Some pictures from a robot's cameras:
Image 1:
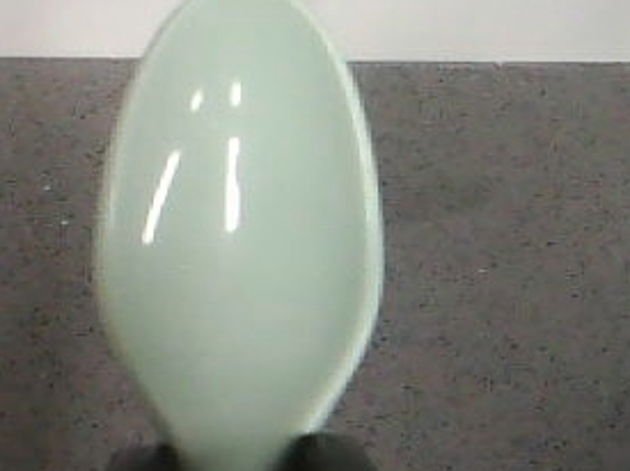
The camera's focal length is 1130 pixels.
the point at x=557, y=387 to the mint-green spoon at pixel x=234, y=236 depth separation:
13.9 inches.
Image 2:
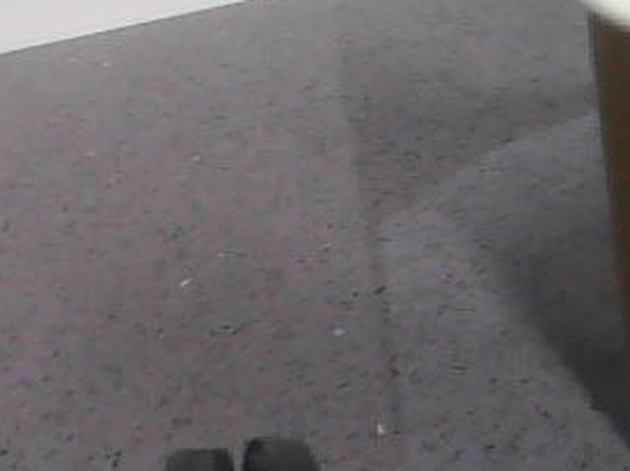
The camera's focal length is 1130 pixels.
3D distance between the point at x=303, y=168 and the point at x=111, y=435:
6.1 inches.
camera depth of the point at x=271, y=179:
17.0 inches.
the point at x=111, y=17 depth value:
23.8 inches.
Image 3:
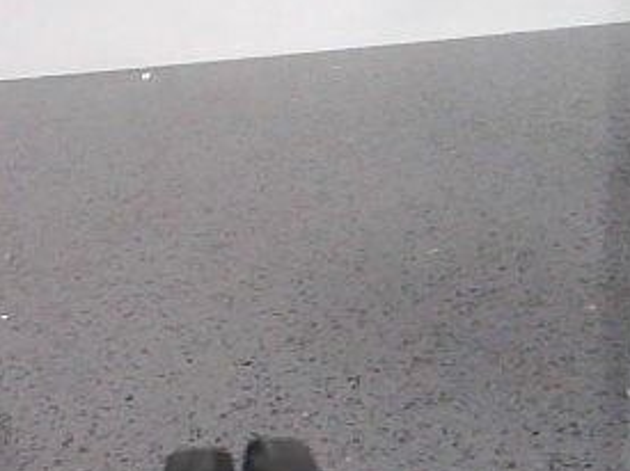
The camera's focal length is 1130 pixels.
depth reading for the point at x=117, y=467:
11.8 inches.
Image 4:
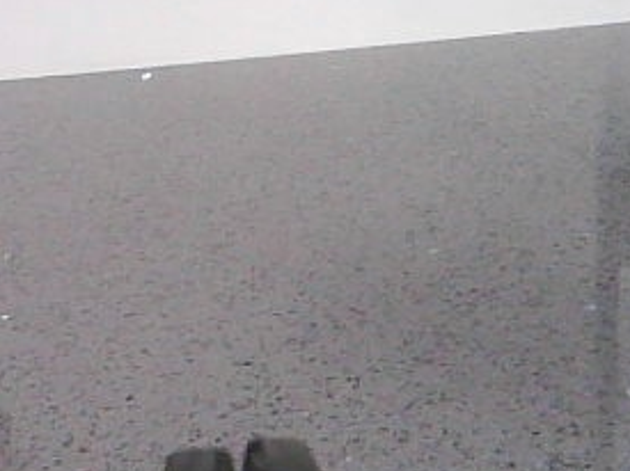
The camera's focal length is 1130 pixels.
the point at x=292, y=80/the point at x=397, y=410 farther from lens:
The point at x=292, y=80.
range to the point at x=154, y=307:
15.0 inches.
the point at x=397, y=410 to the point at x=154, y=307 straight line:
4.0 inches.
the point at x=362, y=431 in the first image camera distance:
17.4 inches.
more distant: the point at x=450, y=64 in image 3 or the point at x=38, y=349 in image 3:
The point at x=450, y=64 in image 3.
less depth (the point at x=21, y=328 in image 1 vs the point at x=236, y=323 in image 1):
The point at x=236, y=323 in image 1.
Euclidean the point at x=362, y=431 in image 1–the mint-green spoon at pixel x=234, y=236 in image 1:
12.9 inches.
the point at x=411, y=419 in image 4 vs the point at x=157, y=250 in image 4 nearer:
The point at x=411, y=419 in image 4.
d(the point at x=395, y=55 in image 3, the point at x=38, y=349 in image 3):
13.1 inches.
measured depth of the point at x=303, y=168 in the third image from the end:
17.1 inches.
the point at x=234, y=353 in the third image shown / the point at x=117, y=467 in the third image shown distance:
2.5 inches.
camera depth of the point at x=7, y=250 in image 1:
18.0 inches.
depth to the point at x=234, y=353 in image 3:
13.8 inches.
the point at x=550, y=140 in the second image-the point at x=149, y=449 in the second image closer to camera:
The point at x=149, y=449 in the second image.
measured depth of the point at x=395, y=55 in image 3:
24.9 inches.
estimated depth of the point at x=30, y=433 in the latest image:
12.5 inches.
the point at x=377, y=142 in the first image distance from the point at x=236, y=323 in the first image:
17.0 inches.
